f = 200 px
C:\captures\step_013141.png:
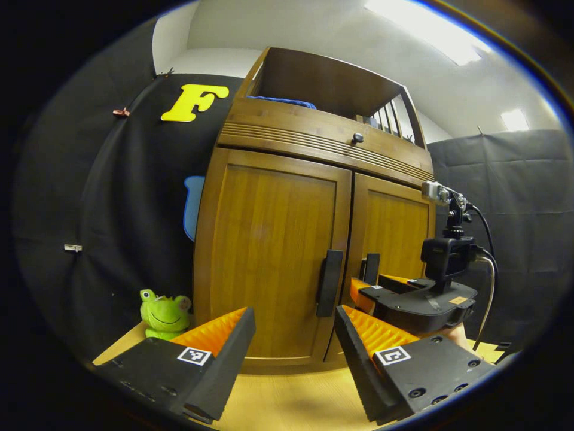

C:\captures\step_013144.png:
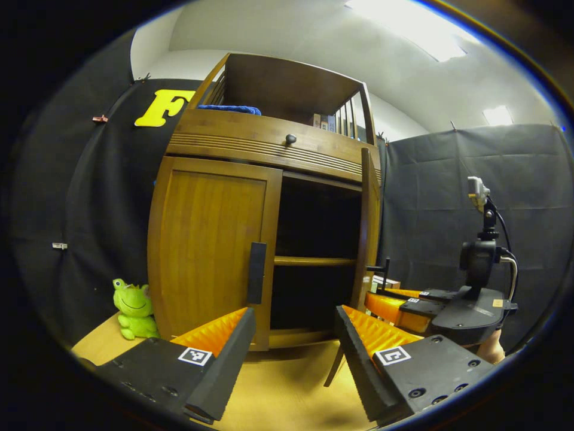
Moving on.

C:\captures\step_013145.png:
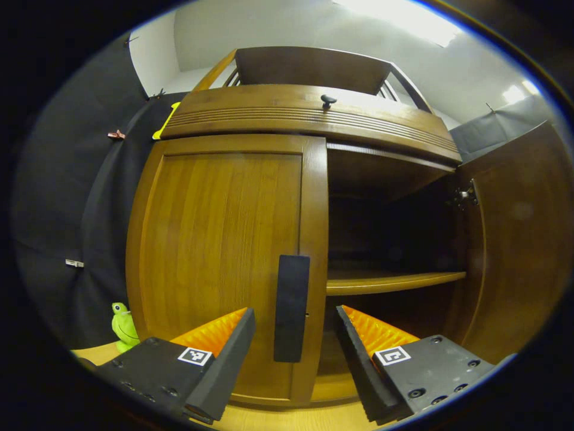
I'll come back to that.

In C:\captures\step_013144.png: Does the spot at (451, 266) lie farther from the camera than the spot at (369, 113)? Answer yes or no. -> yes
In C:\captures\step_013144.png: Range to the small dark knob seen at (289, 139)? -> approx. 16.3 inches
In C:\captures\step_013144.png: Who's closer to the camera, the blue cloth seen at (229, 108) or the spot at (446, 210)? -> the blue cloth seen at (229, 108)
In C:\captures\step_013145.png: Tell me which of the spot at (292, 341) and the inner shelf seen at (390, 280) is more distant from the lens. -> the inner shelf seen at (390, 280)
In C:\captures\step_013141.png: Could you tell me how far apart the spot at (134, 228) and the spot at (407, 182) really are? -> approx. 38.2 inches
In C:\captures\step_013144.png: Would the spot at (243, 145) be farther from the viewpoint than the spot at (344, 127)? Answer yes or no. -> no
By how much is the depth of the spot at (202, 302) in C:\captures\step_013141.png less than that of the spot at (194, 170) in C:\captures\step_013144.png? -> 3.1 inches
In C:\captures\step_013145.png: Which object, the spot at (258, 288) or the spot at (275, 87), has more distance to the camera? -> the spot at (275, 87)
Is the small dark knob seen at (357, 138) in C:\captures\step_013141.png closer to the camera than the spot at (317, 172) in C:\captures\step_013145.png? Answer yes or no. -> no
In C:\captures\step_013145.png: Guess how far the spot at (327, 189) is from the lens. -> approx. 9.1 inches
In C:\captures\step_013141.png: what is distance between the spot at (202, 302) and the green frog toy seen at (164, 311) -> approx. 7.0 inches
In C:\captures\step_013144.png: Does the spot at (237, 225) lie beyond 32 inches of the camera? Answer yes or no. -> no
